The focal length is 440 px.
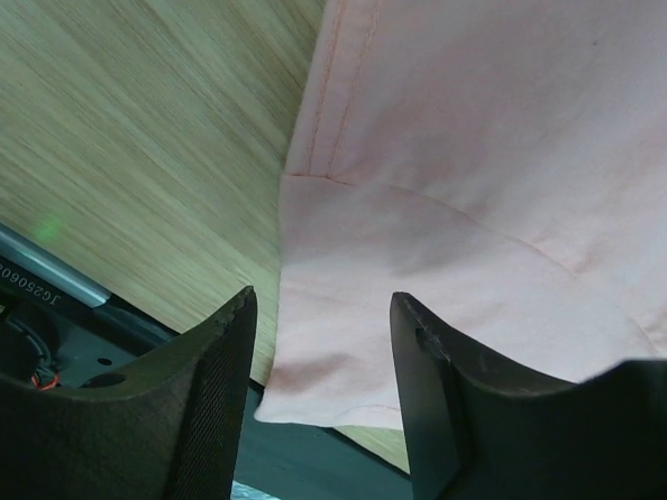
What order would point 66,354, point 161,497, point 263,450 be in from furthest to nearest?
point 263,450 → point 66,354 → point 161,497

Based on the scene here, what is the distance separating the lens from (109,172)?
0.13 metres

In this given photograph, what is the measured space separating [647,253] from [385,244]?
0.09 meters

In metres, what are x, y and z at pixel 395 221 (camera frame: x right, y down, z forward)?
(0.020, -0.009, 0.145)

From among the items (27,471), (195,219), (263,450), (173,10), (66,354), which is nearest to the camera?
(27,471)

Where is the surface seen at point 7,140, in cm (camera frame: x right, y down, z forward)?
(-9.5, -3.2, 12.7)

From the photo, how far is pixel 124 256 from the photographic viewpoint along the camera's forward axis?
161 mm

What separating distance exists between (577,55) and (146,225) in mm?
136

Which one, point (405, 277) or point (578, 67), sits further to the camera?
point (405, 277)

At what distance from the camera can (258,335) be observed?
196 millimetres

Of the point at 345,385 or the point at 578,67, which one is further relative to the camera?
the point at 345,385

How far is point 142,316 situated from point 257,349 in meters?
0.05

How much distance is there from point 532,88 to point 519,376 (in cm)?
7.4

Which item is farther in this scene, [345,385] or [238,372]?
[345,385]

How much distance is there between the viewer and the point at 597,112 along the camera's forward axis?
0.376 ft

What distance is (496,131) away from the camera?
4.75 inches

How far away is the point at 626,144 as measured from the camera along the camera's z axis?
0.12 m

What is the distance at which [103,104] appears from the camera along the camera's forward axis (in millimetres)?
118

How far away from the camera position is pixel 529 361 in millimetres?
204

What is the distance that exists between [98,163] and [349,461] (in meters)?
0.25

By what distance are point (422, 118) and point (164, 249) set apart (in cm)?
10.0

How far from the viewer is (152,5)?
10.0 cm

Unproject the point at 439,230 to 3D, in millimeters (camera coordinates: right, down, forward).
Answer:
(36, -7, 148)
